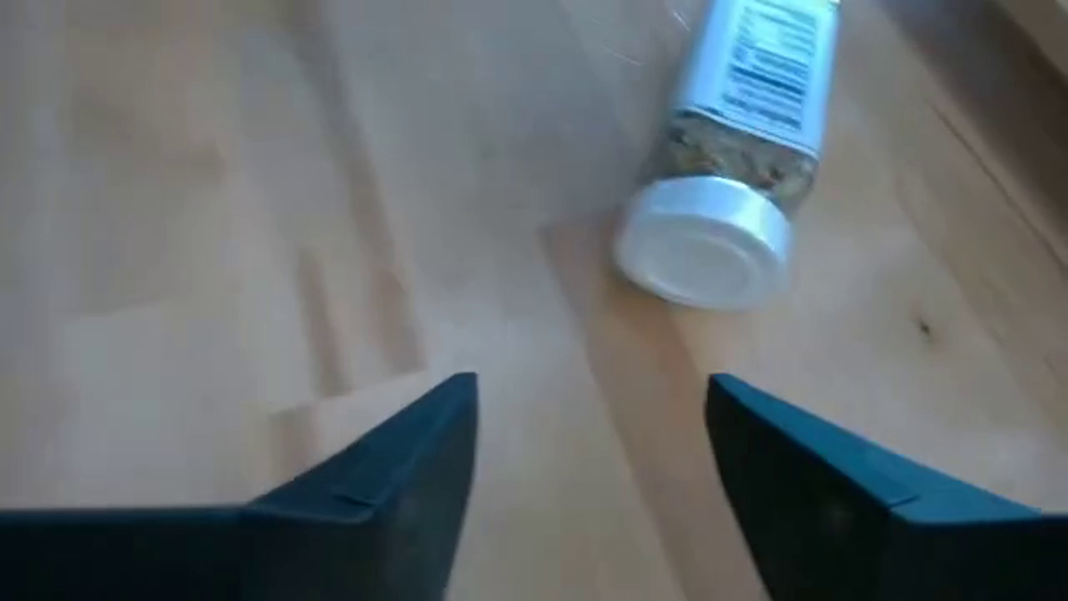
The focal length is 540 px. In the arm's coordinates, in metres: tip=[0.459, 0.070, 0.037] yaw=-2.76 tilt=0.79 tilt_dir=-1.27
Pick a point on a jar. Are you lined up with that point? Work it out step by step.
Jar: pixel (735, 159)
Where the gripper would land if lowered straight down: (567, 436)
Gap right in the image ≈ 0.040 m
Gap up in the image ≈ 0.064 m
Image right, in the arm's axes = (cos(yaw), sin(yaw)) = (cos(-2.76), sin(-2.76)) = (-0.928, -0.372)
Image up, in the arm's axes = (-sin(yaw), cos(yaw)) = (0.372, -0.928)
Move = gap right × image right + gap up × image up = 0.040 × (-0.928, -0.372) + 0.064 × (0.372, -0.928) = (-0.013, -0.074) m
New position = tip + move = (0.459, 0.070) + (-0.013, -0.074) = (0.446, -0.004) m
Length of the move = √((-0.013)² + (-0.074)²) = 0.075 m
Lined up (within 0.02 m)? 0.075 ≥ 0.02, so no
